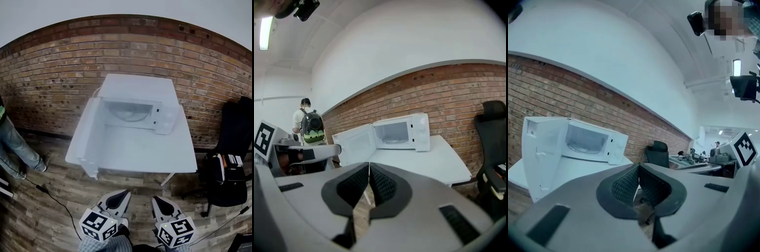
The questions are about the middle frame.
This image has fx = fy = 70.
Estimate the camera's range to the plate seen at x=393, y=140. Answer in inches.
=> Roughly 28.3 inches.
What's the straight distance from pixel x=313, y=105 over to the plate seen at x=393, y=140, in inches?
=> Roughly 100.4 inches.
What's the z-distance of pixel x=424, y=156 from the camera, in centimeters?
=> Roughly 45.1 centimeters.
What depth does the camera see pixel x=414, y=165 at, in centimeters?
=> Roughly 39.1 centimeters.
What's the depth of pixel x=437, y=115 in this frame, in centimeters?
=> Roughly 68.8 centimeters.
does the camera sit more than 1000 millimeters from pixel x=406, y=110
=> No.
